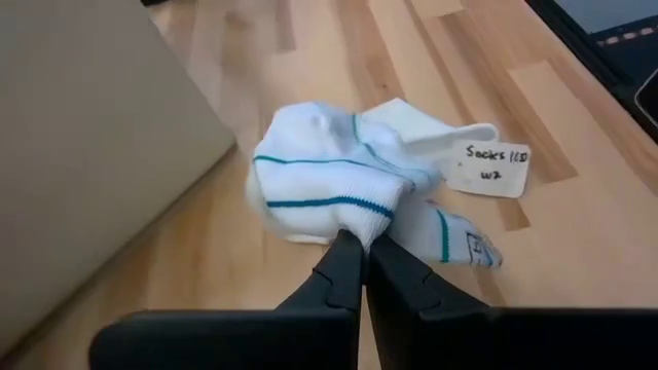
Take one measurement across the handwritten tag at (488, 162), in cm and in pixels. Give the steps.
Real size ≈ 3.5 cm
Opposite edges: (485, 195), (490, 142)
Size in the image = √((490 - 485)² + (195 - 142)²) = 53 px
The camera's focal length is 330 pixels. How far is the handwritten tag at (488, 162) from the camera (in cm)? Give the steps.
Depth = focal length · real size / size in the image = 330 · 3.5 / 53 = 21.8 cm
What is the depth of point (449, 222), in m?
0.129
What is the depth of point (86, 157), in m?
0.207
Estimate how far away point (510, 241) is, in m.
0.204
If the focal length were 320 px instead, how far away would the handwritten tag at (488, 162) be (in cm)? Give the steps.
Depth = focal length · real size / size in the image = 320 · 3.5 / 53 = 21.1 cm
